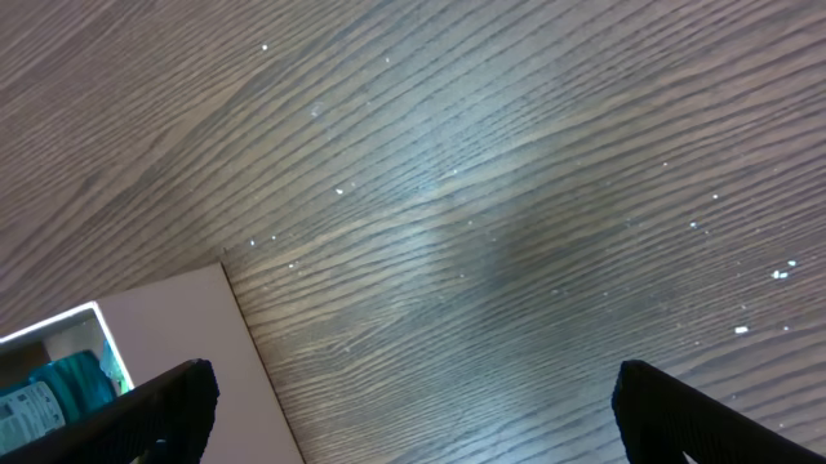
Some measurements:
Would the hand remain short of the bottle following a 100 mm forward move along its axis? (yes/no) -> Yes
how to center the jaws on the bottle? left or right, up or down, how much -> Left: 254 mm; down: 163 mm
